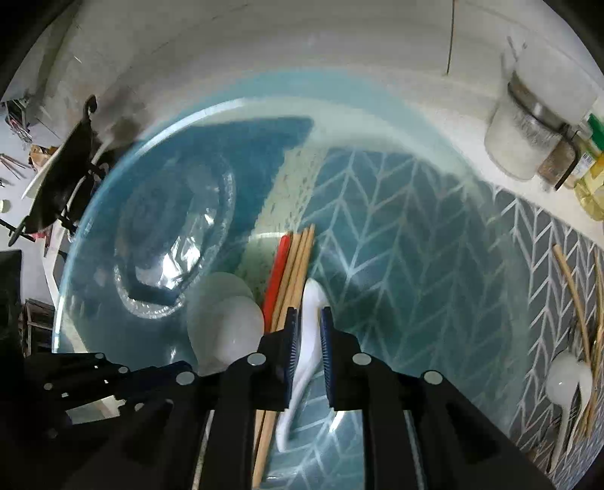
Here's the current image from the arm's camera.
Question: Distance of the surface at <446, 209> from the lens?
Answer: 0.169 m

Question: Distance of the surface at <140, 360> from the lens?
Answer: 0.183 m

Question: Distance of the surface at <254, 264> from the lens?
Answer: 0.186 m

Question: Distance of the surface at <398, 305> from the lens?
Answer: 0.157 m

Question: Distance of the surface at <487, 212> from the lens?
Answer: 0.158 m

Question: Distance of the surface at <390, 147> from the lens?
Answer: 0.205 m

